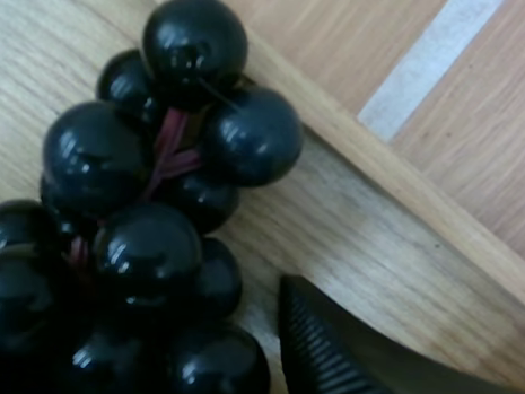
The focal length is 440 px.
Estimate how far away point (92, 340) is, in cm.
7.9
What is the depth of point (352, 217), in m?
0.115
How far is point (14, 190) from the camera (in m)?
0.115
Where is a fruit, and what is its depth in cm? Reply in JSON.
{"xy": [194, 36], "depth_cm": 7.5}
